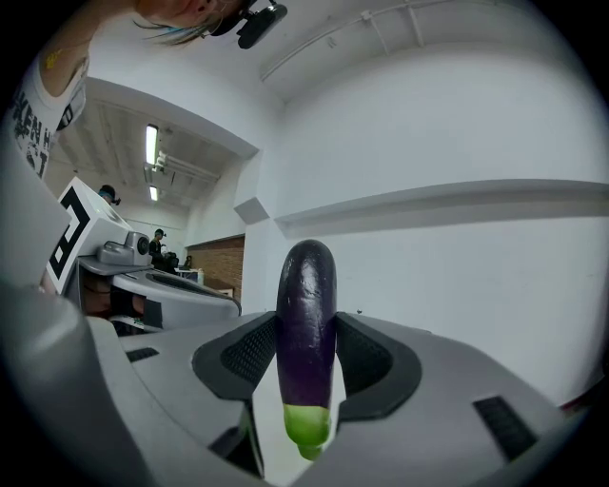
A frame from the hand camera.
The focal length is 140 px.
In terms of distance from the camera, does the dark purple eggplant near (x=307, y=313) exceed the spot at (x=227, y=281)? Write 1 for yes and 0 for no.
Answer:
0
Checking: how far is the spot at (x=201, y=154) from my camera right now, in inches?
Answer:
Its depth is about 110.7 in.
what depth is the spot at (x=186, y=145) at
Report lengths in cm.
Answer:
239.4 cm from the camera.
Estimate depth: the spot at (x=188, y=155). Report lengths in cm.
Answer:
The depth is 276.9 cm.
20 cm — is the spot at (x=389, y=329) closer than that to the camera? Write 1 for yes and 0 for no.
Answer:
1
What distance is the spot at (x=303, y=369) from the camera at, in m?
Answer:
0.087 m or so.
